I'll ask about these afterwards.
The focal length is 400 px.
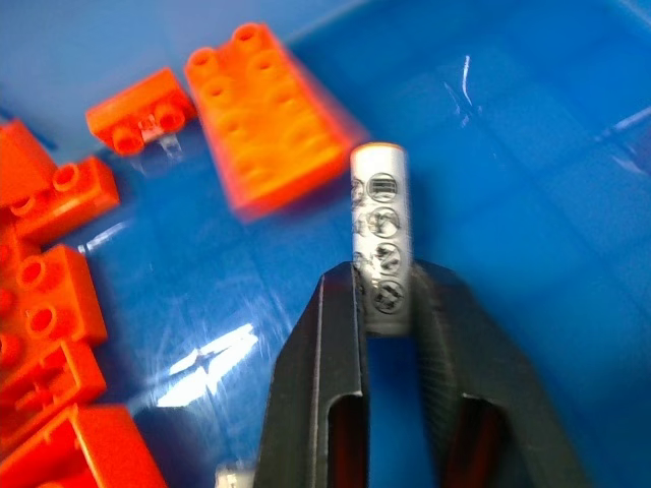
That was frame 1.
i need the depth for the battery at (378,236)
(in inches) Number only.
3.7
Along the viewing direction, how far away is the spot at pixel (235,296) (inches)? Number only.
4.7
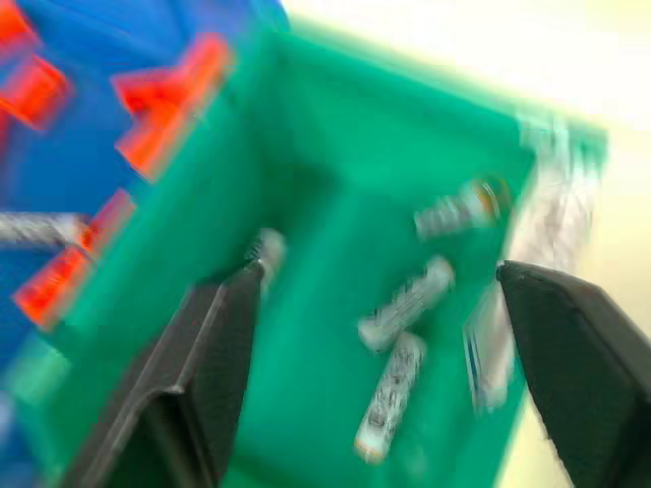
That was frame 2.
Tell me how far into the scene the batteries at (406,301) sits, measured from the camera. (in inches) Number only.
8.0
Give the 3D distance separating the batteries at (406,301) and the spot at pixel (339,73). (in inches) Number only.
4.4
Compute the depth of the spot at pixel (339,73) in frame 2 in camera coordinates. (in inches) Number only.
6.6
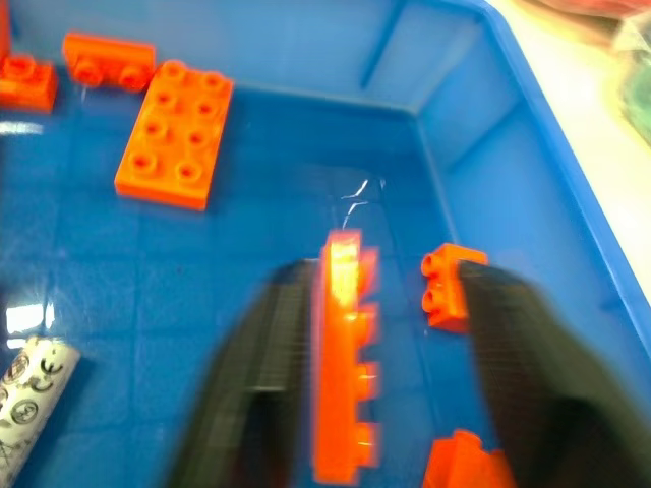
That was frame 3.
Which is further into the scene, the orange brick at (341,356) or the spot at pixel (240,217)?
spot at pixel (240,217)
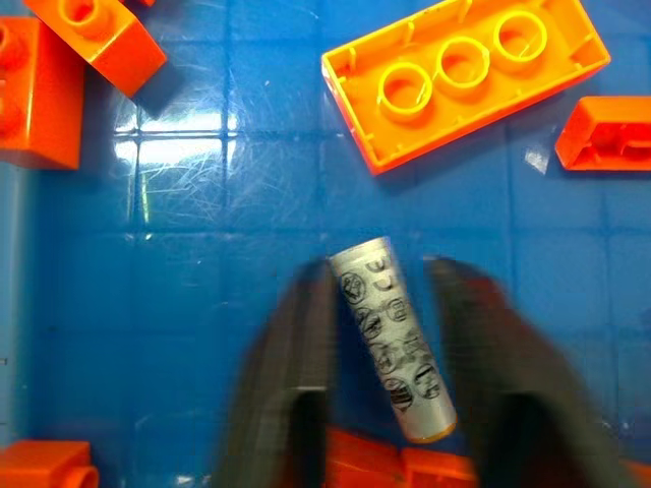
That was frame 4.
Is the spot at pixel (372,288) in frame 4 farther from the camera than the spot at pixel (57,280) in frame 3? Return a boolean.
False
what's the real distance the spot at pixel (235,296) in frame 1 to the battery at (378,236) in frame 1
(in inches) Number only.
2.0
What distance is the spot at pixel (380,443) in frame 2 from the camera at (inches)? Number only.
7.2
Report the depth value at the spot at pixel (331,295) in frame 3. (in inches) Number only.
4.4
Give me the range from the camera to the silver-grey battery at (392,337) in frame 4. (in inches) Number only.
3.9
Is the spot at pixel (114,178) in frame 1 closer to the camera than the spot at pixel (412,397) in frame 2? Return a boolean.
True
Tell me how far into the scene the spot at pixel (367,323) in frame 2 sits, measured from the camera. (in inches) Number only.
8.0
